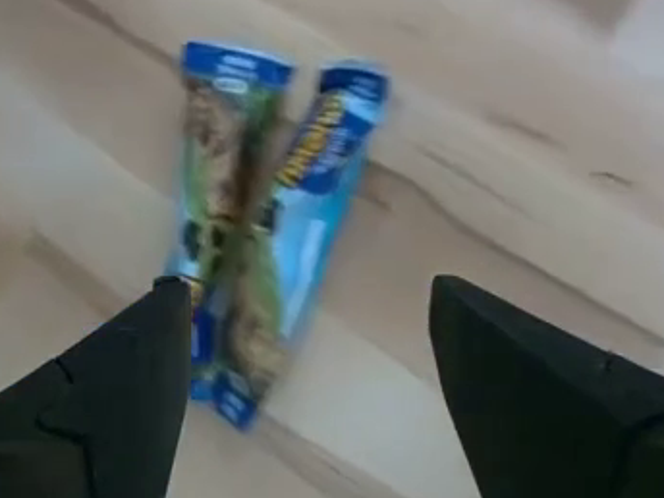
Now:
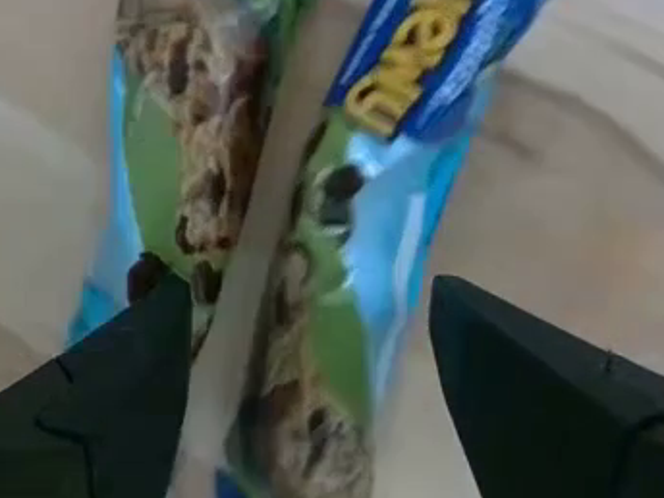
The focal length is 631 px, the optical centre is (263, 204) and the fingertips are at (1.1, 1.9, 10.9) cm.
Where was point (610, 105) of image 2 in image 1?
[424, 182]
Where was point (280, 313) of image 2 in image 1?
[240, 267]
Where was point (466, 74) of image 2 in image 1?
[329, 161]
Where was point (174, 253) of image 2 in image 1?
[202, 219]
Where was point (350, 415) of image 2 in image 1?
[270, 317]
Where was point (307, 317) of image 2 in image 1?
[251, 270]
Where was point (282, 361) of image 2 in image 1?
[239, 290]
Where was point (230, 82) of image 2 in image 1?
[231, 138]
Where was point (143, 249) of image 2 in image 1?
[189, 218]
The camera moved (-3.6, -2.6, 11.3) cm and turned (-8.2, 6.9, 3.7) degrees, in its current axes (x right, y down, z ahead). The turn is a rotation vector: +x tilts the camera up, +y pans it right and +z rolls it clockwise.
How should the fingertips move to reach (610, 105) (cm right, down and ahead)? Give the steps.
Match in image 1: (424, 182)
Lens distortion: small
Without the rotation = (424, 182) rotated by (8.2, -6.9, -3.7) degrees = (342, 84)
Shift in x = 342 - 610 = -268 px
Pixels from centre = 342 - 263 = 79 px
Depth = (focal length · move right - pixels from centre · move ahead) / shift = (631 · (-3.6) - 79 · 11.3) / (-268) = (-2271.6 - 892.7) / (-268) = -3164.3 / (-268) = 11.8 cm
Right of the camera = (x - centre x) · depth / focal length = (610 - 263) · 11.8 / 631 = 6.5 cm
Down from the camera = (y - centre y) · depth / focal length = (105 - 204) · 11.8 / 631 = -1.9 cm
From the fingertips = (right, down, depth) - fingertips = (6.5, -1.9, 11.8) - (1.1, 1.9, 10.9) = (5.4, -3.8, 0.9) cm
Between the fingers? no
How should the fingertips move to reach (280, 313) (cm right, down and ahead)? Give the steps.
Match in image 1: (240, 267)
Lens distortion: small
Without the rotation = (240, 267) rotated by (8.2, -6.9, -3.7) degrees = (165, 180)
Shift in y = 180 - 313 = -133 px
Pixels from centre = 180 - 204 = -24 px
Depth = (focal length · move down - pixels from centre · move ahead) / shift = (631 · (-2.6) - (-24) · 11.3) / (-133) = (-1640.6 - (-271.2)) / (-133) = -1369.4 / (-133) = 10.3 cm
Right of the camera = (x - centre x) · depth / focal length = (280 - 263) · 10.3 / 631 = 0.3 cm
Down from the camera = (y - centre y) · depth / focal length = (313 - 204) · 10.3 / 631 = 1.8 cm
From the fingertips = (right, down, depth) - fingertips = (0.3, 1.8, 10.3) - (1.1, 1.9, 10.9) = (-0.8, -0.1, -0.6) cm
Between the fingers? yes
